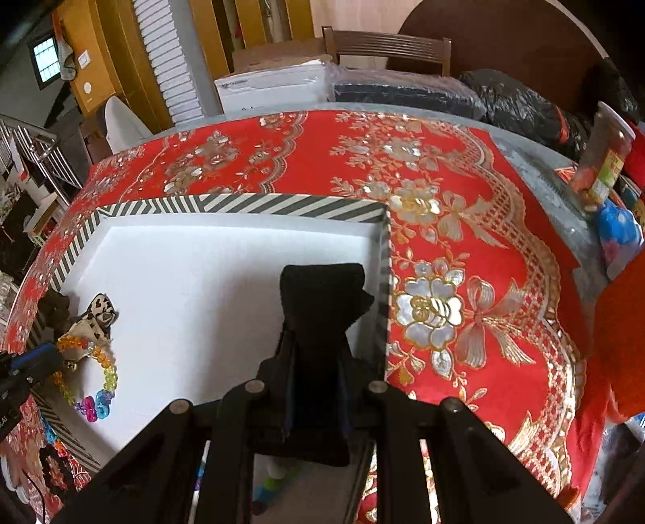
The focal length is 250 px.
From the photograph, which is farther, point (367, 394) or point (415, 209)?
point (415, 209)

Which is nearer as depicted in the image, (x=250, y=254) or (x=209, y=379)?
(x=209, y=379)

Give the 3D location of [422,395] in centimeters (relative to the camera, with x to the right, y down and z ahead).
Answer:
(6.3, 6.8, 11.9)

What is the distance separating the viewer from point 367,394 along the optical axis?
7.3 centimetres

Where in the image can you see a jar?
(605, 161)

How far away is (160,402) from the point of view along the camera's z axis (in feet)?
0.41

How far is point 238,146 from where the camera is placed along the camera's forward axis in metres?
0.30

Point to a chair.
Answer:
[387, 44]

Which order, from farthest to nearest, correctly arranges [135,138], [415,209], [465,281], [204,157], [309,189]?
[135,138]
[204,157]
[309,189]
[415,209]
[465,281]

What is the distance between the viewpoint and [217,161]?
285 millimetres

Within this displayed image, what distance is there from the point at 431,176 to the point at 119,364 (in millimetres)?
337

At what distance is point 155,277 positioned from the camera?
0.18m

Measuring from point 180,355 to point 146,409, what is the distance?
5.1 cm

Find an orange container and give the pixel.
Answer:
(621, 331)

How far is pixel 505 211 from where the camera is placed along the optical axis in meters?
0.19

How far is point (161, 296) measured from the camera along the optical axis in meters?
0.17

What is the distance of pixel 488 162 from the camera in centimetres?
23.6

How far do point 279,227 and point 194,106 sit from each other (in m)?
1.04

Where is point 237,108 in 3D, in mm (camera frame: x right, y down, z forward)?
(-173, -392, 462)

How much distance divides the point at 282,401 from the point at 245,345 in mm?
78
